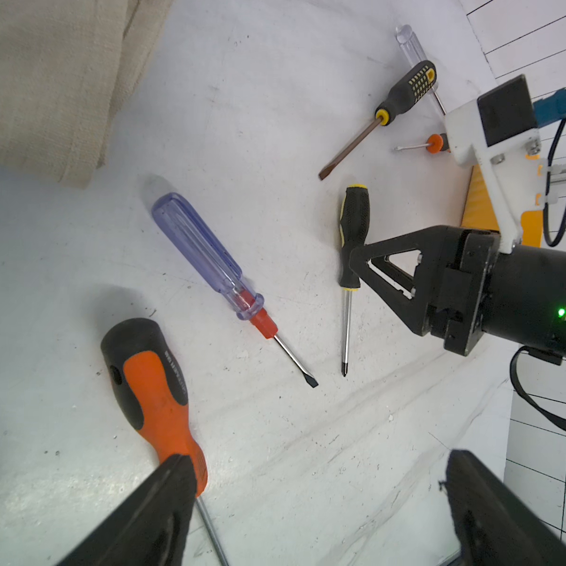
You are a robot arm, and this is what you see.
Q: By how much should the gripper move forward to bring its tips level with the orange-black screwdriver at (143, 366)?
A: Approx. 54 millimeters
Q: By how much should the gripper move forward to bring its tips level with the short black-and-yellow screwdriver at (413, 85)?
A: Approx. 298 millimeters
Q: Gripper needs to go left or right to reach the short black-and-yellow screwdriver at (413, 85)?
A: Right
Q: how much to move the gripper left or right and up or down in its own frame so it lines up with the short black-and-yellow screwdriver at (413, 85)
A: Right 103 millimeters; up 109 millimeters
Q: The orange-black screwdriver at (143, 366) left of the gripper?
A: Yes
